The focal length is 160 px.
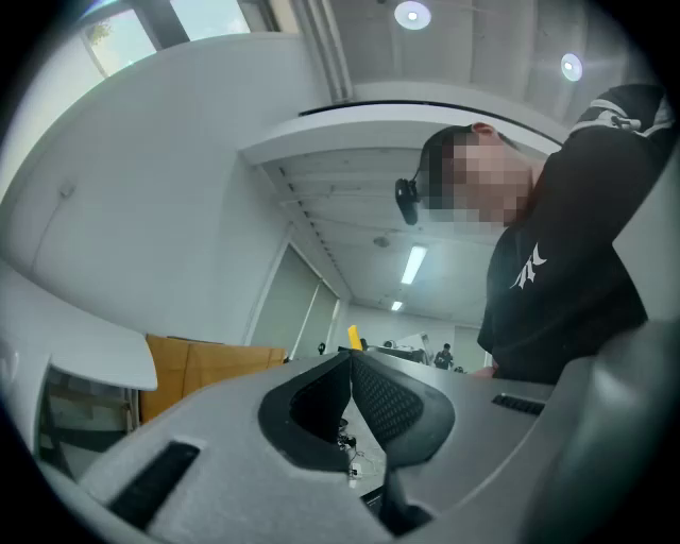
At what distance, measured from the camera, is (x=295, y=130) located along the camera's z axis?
93.1cm

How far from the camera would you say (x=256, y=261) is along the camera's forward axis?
1676mm

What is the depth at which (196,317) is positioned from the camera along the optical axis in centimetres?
105.6

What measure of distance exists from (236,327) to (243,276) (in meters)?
0.555

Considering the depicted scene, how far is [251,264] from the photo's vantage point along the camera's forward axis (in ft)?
5.292

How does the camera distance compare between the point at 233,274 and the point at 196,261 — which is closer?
the point at 196,261

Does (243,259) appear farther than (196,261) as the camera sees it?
Yes

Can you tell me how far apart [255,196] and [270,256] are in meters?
0.727

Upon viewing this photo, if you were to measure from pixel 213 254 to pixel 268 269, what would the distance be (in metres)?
0.735

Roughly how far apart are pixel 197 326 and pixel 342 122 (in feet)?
6.308

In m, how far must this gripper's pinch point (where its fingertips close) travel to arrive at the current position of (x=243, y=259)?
1.741

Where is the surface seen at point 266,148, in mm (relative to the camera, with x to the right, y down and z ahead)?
(-626, -1020, 1074)

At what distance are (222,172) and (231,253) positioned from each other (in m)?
0.750

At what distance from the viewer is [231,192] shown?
1.231 m

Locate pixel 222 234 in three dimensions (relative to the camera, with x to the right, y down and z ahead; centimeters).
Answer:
(-107.2, -32.6, 123.8)

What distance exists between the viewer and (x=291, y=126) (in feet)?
3.221

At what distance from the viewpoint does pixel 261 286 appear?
5.862 feet

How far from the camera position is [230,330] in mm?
1397

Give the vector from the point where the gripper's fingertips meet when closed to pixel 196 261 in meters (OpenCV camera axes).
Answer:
(-1.184, -0.121, 0.927)

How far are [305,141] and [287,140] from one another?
152 mm

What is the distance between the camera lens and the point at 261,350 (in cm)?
160.7

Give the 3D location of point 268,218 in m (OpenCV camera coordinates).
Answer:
(-0.858, -0.612, 1.743)

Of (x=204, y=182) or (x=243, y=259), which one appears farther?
(x=243, y=259)
